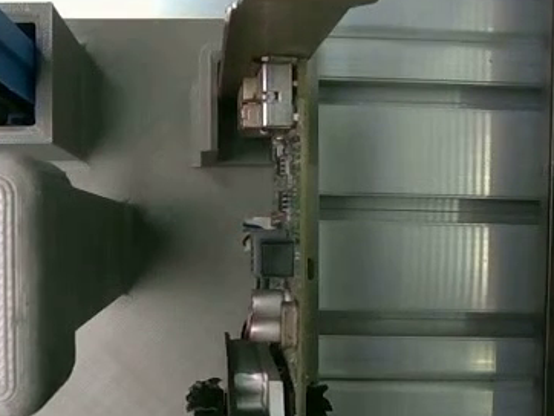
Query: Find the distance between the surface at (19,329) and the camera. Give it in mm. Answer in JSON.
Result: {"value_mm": 59}
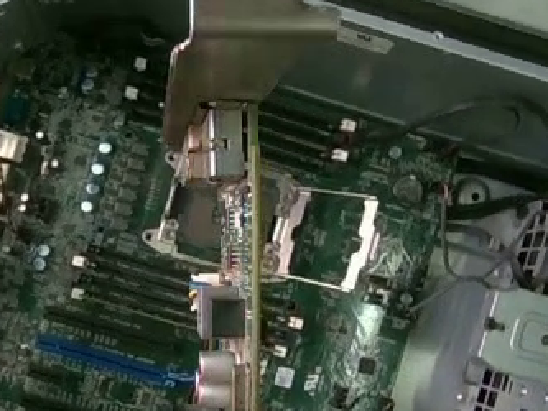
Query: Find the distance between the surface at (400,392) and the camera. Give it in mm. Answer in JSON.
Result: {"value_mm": 469}
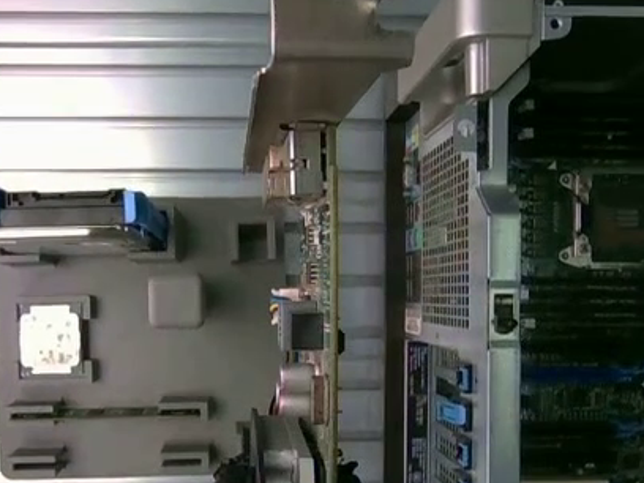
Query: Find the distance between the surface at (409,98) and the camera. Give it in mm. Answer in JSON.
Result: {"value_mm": 430}
